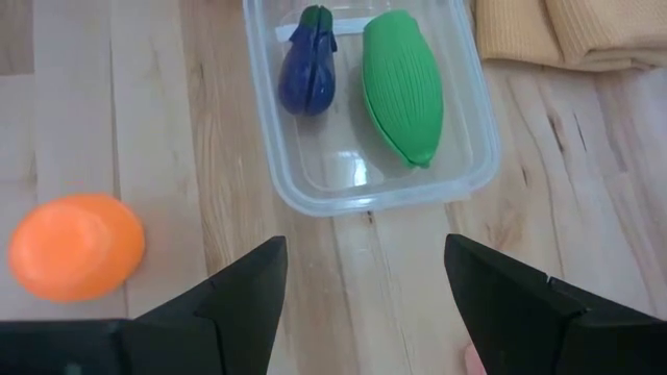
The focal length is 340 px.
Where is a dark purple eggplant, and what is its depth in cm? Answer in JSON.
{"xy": [309, 73], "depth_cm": 19.1}
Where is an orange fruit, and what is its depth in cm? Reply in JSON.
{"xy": [75, 248], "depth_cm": 14.9}
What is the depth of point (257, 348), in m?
0.078
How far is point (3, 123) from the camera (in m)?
0.196
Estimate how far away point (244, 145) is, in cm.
21.4
